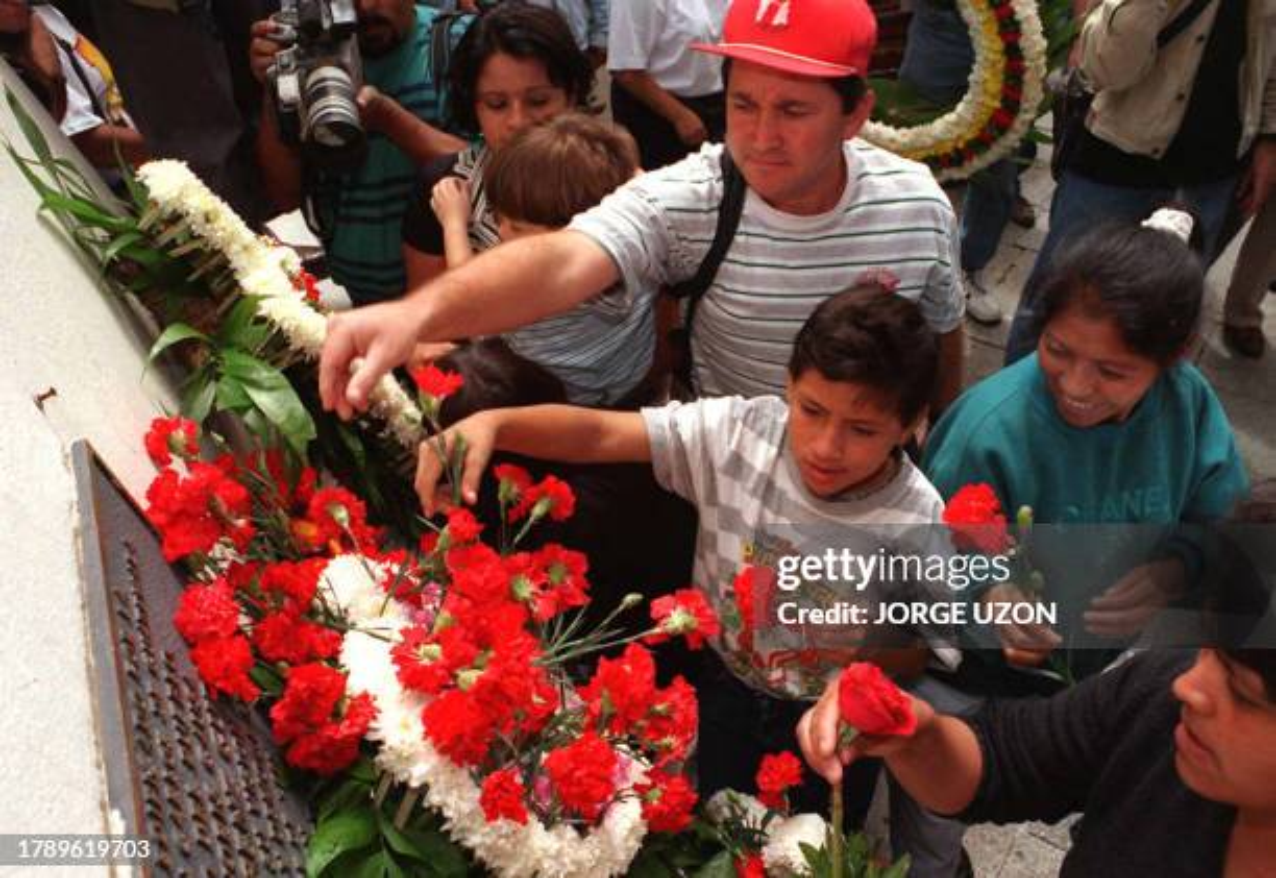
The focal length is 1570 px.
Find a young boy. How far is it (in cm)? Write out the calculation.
Position in the image: (764, 501)
Endpoints: (701, 789), (864, 288)
Span in pixels = sqrt((864 - 701)**2 + (789 - 288)**2) = 527 px
Real span ~ 71.2 cm
Depth = focal length * real span / span in pixels = 1570 * 71.2 / 527 = 212.1 cm
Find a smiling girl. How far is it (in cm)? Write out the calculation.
Position in the image: (1103, 434)
Endpoints: (1074, 672), (1129, 226)
Span in pixels = sqrt((1129 - 1074)**2 + (672 - 226)**2) = 449 px
Real span ~ 62.1 cm
Depth = focal length * real span / span in pixels = 1570 * 62.1 / 449 = 217.1 cm
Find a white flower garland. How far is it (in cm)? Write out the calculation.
Position in the image: (267, 280)
Endpoints: (151, 161), (422, 439)
Span in pixels = sqrt((422 - 151)**2 + (439 - 161)**2) = 388 px
Real span ~ 53.6 cm
Depth = focal length * real span / span in pixels = 1570 * 53.6 / 388 = 216.9 cm
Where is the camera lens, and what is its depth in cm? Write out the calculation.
Position in the image: (332, 119)
Endpoints: (324, 67), (340, 169)
Span in pixels = sqrt((340 - 324)**2 + (169 - 67)**2) = 103 px
Real span ~ 17.3 cm
Depth = focal length * real span / span in pixels = 1570 * 17.3 / 103 = 263.7 cm
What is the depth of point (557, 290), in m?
2.13
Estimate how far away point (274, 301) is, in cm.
214.7
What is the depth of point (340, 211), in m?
2.95
